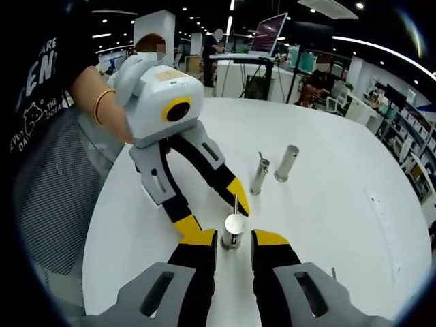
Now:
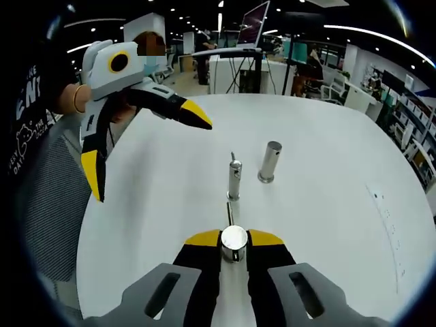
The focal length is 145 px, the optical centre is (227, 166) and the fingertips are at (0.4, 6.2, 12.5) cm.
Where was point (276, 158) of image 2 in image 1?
[293, 160]
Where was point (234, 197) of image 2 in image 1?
[255, 191]
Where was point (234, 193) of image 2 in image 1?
[256, 188]
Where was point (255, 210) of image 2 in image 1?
[270, 206]
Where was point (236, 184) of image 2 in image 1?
[261, 179]
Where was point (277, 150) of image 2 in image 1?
[295, 153]
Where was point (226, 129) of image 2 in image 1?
[237, 132]
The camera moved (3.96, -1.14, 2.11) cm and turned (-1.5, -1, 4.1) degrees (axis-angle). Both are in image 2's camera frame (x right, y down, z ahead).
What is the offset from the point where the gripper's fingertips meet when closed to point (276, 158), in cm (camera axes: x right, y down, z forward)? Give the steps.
Match in image 1: (293, 160)
Lens distortion: too large to triangulate
Depth ~ 18.3 cm
Right of the camera ~ 6.5 cm
Down from the camera ~ -1.0 cm
Offset = (right, down, depth) - fingertips = (6.5, -1.0, 18.3) - (0.4, 6.2, 12.5) = (6.1, -7.2, 5.8) cm
Would closing now pinch that exact spot? no
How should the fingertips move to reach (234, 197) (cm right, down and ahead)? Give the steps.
Match in image 1: (255, 191)
Lens distortion: small
Without the rotation = (255, 191) rotated by (1.5, 1, -4.1) degrees = (259, 185)
Shift in x = 259 - 234 = 25 px
Pixels from centre = 259 - 227 = 32 px
Depth = (focal length * move right - pixels from centre * move ahead) / shift = (145 * 3.96 - 32 * 2.11) / 25 = (574.2 - 67.52) / 25 = 506.68 / 25 = 20.3 cm
Right of the camera = (x - centre x) * depth / focal length = (234 - 227) * 20.3 / 145 = 1.0 cm
Down from the camera = (y - centre y) * depth / focal length = (197 - 166) * 20.3 / 145 = 4.3 cm
Offset = (right, down, depth) - fingertips = (1.0, 4.3, 20.3) - (0.4, 6.2, 12.5) = (0.6, -1.9, 7.8) cm
Would closing now pinch that exact spot? no
